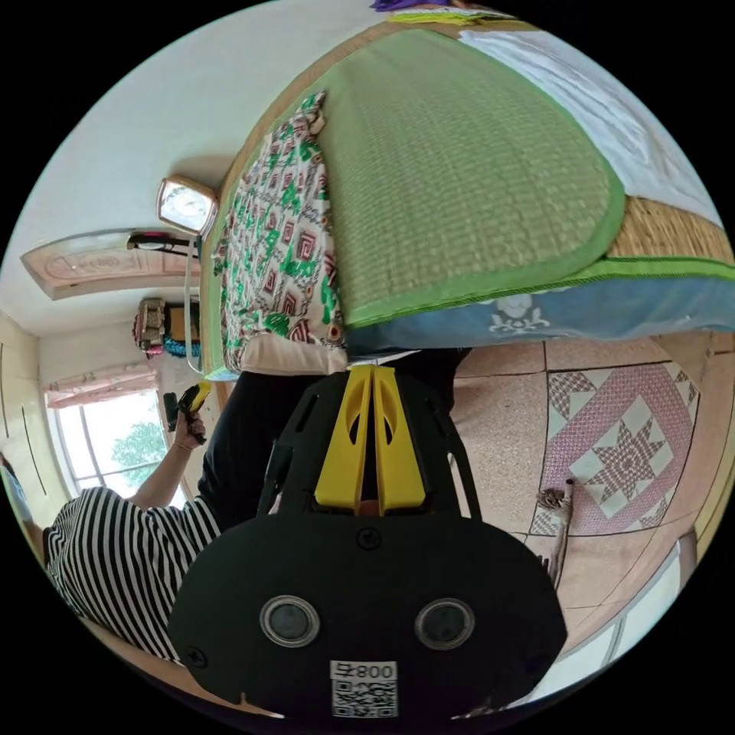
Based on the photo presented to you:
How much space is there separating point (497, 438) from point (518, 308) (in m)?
0.567

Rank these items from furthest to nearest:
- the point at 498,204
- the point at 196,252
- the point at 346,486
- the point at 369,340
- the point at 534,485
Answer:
the point at 196,252
the point at 534,485
the point at 369,340
the point at 498,204
the point at 346,486

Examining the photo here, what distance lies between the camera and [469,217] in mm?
112

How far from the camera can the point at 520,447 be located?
1.672 ft

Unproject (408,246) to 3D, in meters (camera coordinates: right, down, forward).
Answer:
(0.029, -0.096, 0.144)

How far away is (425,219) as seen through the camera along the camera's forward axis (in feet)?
0.432

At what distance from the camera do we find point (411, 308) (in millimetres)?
149

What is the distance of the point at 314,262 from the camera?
212 mm

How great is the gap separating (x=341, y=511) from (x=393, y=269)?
0.159 metres

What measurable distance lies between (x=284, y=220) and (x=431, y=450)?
0.362m

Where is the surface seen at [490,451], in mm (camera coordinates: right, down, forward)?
(371, 240, 574)

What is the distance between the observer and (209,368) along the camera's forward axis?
775 millimetres

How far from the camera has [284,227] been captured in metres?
0.269

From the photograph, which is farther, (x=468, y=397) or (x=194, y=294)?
(x=194, y=294)

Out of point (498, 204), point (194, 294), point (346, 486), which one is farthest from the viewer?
point (194, 294)

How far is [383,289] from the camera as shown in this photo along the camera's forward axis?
6.39 inches

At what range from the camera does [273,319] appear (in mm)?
243

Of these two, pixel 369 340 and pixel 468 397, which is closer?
pixel 369 340

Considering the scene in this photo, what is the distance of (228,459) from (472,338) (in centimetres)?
37.6

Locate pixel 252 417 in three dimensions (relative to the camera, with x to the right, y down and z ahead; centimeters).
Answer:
(-18.2, 6.9, 29.9)

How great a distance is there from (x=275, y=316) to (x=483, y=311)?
228 mm

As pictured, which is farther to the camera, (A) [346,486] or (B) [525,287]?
(B) [525,287]

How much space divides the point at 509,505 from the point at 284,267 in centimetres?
86.0
